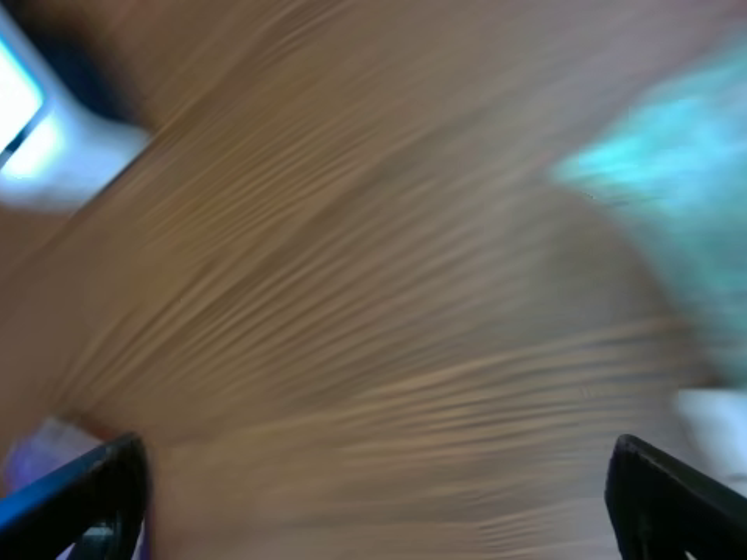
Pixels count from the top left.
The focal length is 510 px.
gripper advance to level with the white barcode scanner at (3, 92)	267 millimeters.
left/right shift for the white barcode scanner at (3, 92)	Left by 240 millimeters.
wrist cam up-down from the gripper axis to the white barcode scanner at (3, 92)	Up by 46 millimeters.
